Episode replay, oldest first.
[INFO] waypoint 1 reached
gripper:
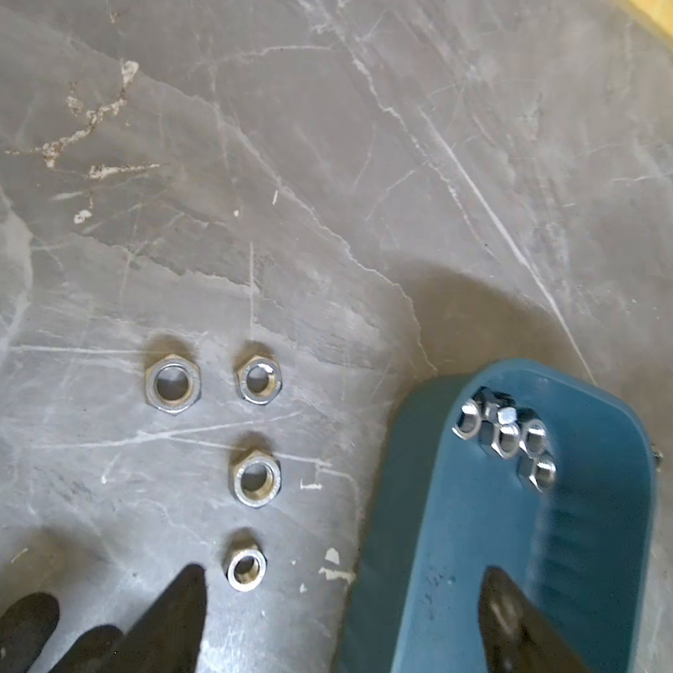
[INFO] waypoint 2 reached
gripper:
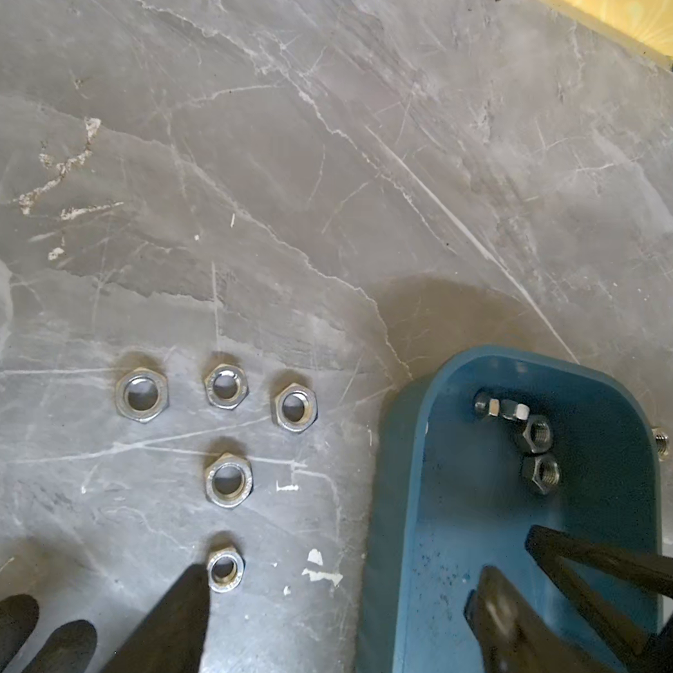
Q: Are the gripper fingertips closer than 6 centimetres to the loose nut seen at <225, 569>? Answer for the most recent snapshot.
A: No.
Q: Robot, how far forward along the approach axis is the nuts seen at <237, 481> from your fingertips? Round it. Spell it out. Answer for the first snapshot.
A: Nine centimetres.
